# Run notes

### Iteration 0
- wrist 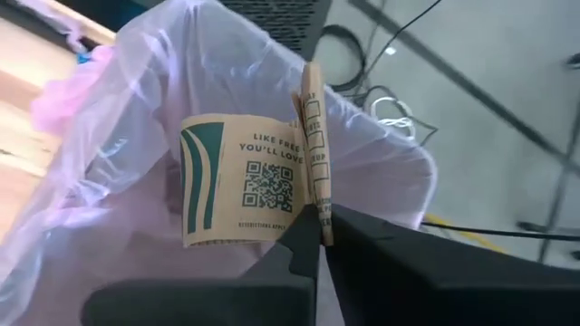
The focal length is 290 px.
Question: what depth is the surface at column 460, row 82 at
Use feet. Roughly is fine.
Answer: 5 feet.

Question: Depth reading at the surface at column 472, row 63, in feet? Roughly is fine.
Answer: 5 feet.

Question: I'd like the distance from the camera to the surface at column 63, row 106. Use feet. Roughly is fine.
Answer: 1 foot.


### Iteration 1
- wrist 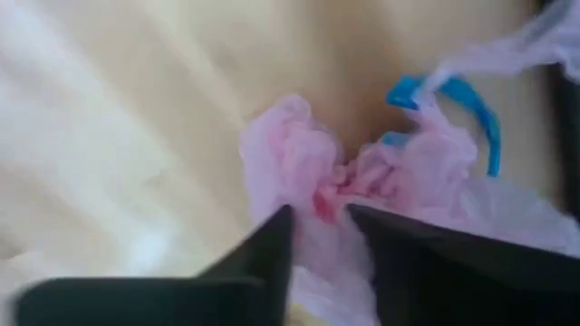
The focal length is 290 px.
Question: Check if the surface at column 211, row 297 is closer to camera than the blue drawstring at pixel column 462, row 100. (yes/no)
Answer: Yes.

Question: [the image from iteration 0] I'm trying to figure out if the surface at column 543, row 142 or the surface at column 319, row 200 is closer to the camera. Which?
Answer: The surface at column 319, row 200.


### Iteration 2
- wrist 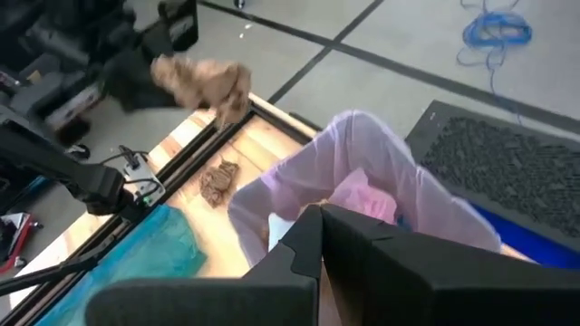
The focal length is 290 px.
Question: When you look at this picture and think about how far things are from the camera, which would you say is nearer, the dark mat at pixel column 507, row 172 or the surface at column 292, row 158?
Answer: The surface at column 292, row 158.

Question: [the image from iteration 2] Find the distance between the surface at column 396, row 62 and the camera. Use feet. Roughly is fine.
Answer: 6 feet.


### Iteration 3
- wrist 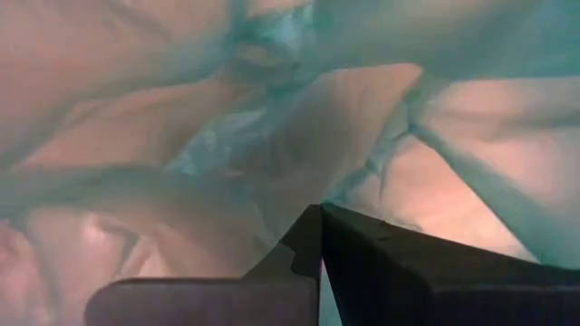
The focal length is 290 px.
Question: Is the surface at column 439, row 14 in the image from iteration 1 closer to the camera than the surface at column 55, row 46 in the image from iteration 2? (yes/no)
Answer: Yes.

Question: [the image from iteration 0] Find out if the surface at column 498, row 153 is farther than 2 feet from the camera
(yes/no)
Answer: Yes.

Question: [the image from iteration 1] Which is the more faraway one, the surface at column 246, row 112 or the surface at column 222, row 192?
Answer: The surface at column 222, row 192.

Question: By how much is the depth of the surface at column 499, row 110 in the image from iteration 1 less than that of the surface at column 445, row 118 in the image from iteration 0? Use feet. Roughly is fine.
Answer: 5 feet.

